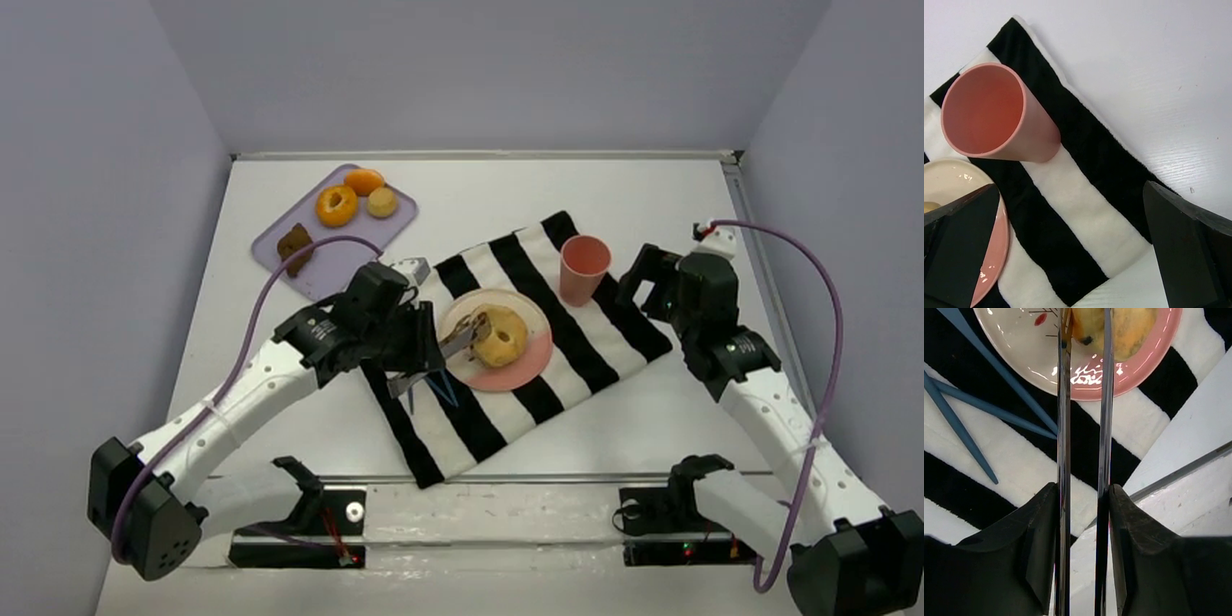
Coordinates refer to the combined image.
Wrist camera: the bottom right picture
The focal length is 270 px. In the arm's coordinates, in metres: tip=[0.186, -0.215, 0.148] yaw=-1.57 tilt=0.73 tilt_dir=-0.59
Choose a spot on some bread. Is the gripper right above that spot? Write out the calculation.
Bread: pixel (1132, 316)
Spot straight below the gripper: (1028, 433)
Error right in the image ≈ 0.070 m
Error up in the image ≈ 0.097 m
Image right, in the arm's axes = (cos(yaw), sin(yaw)) = (cos(-1.57), sin(-1.57)) = (0.001, -1.000)
Image up, in the arm's axes = (-sin(yaw), cos(yaw)) = (1.000, 0.001)
Move = error right × image right + error up × image up = 0.070 × (0.001, -1.000) + 0.097 × (1.000, 0.001) = (0.097, -0.070) m
Goal = tip + move = (0.186, -0.215) + (0.097, -0.070) = (0.283, -0.285) m
Length of the move = √(0.097² + (-0.070)²) = 0.120 m
Lined up (within 0.02 m)? 0.120 ≥ 0.02, so no
